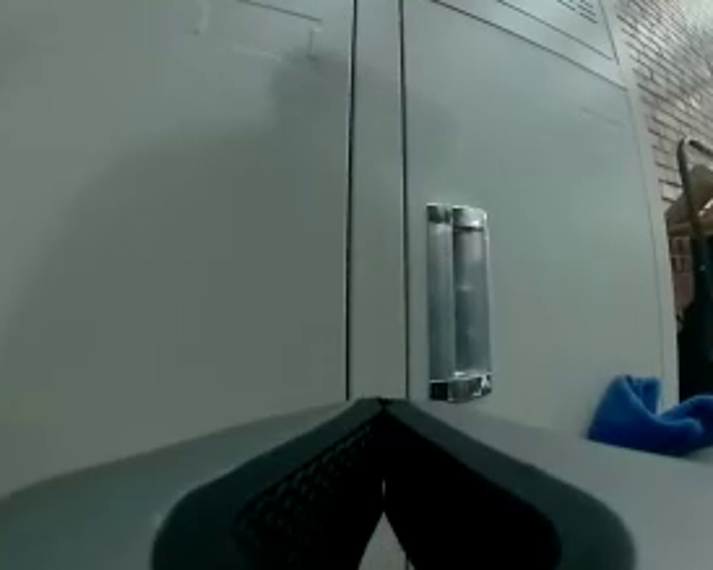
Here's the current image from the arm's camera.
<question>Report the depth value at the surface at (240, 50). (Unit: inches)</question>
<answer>6.7</answer>
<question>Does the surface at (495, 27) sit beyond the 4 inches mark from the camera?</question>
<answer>Yes</answer>
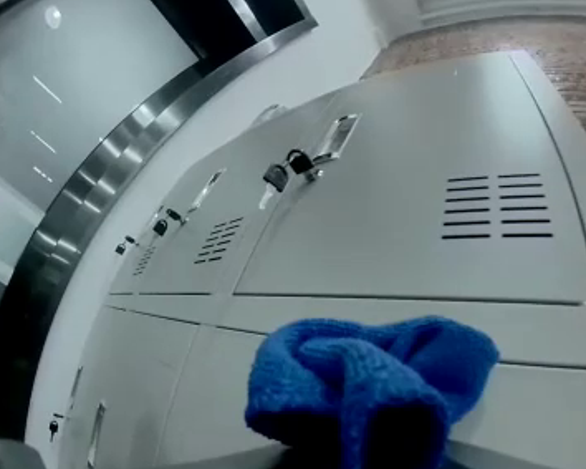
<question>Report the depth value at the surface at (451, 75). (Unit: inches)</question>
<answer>11.8</answer>
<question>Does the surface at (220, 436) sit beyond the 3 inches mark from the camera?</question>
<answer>Yes</answer>
